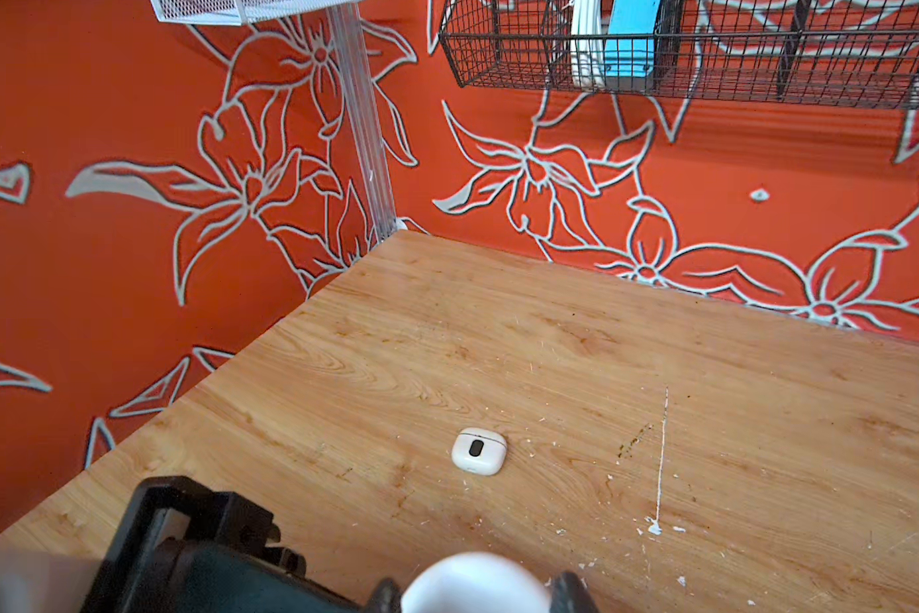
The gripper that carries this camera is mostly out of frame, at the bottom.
The distance separating the case at pixel <477, 598> from the fingertips is 24 millimetres.
